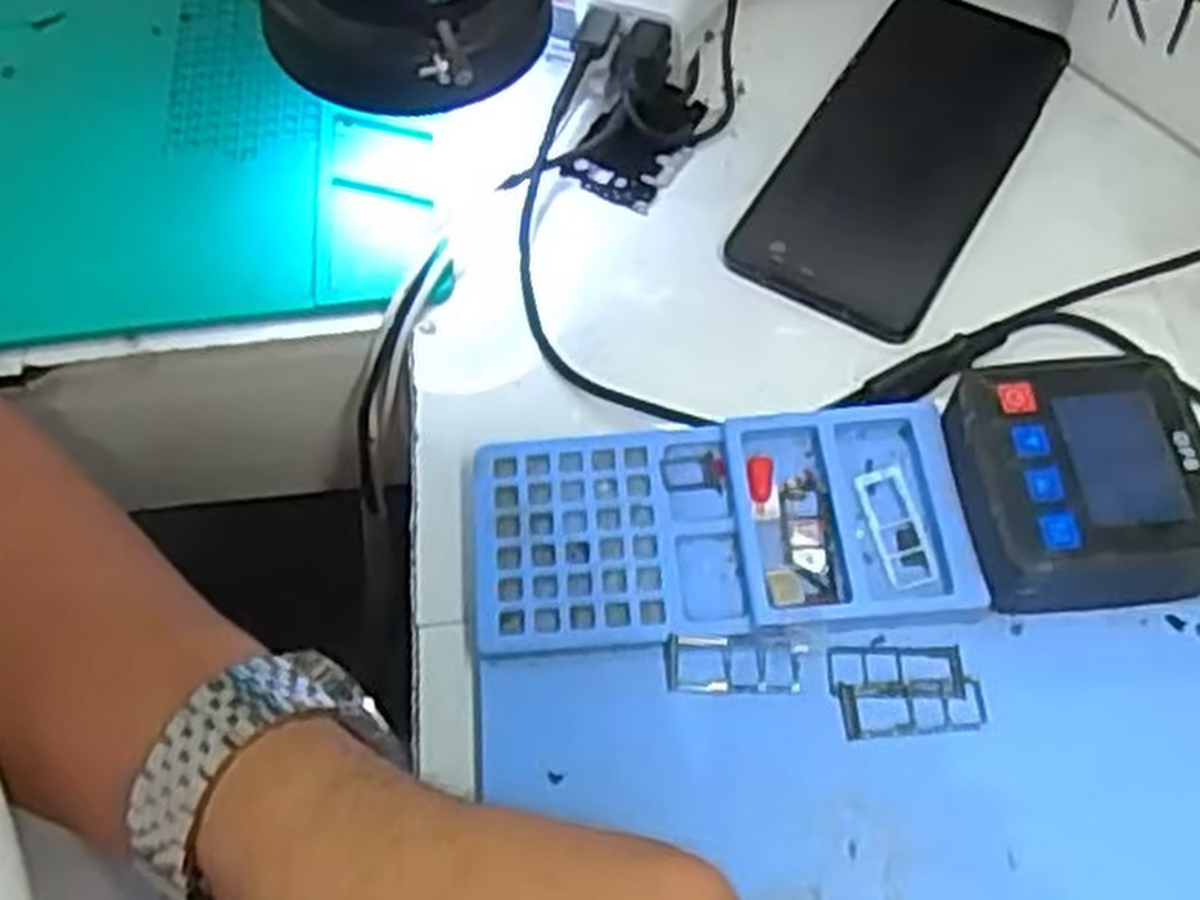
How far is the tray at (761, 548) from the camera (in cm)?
37.5
